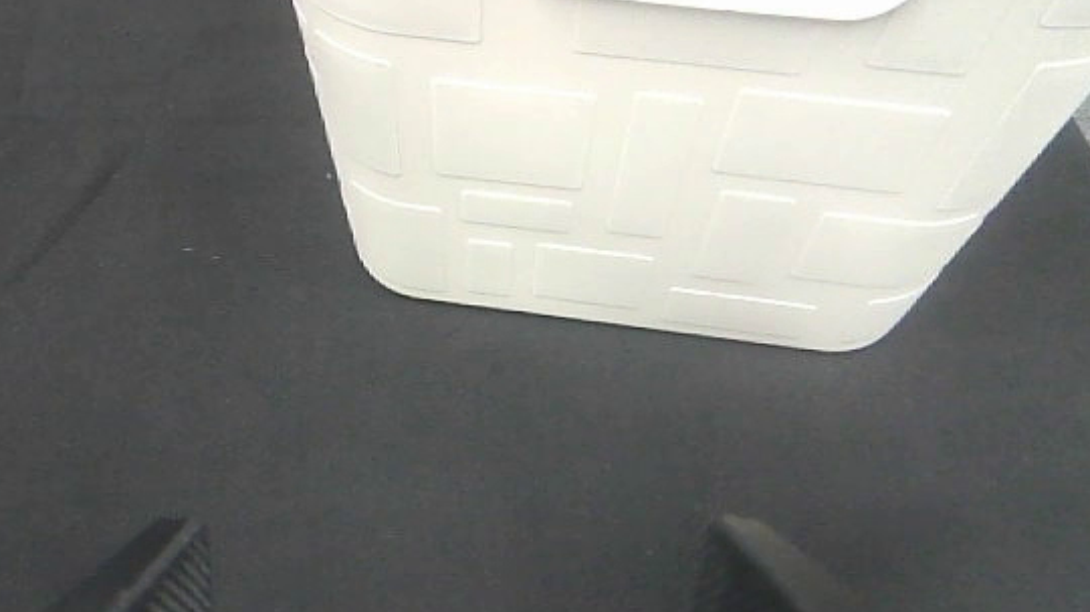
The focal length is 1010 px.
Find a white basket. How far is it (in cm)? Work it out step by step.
Location: (675, 182)
Edge pixels: (321, 116), (1072, 116)
Apparent size = 1072 - 321 = 751 px
Actual size ~ 20.8 cm
Depth = focal length * actual size / apparent size = 1010 * 20.8 / 751 = 28.0 cm
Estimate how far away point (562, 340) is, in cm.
38.2
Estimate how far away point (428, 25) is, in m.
0.263
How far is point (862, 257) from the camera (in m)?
0.322
